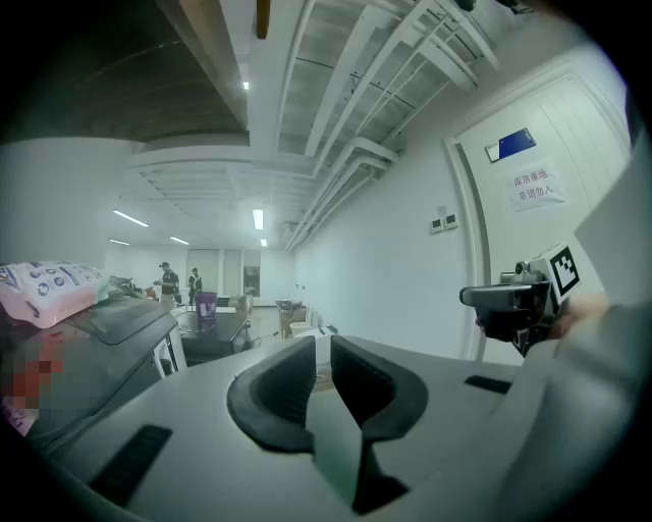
What's the camera's distance to pixel (266,202)? (in feet) Answer in JSON. Answer: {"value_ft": 8.7}
How far from pixel (266,202) is pixel (266,190)? (in feet) Answer in JSON. Answer: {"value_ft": 1.1}
Of pixel (210,264) and pixel (257,224), which lies nearer to the camera? Answer in JSON. Answer: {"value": "pixel (257,224)"}
Which lies at the greater depth: pixel (266,190) or pixel (301,126)? Answer in JSON. Answer: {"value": "pixel (266,190)"}
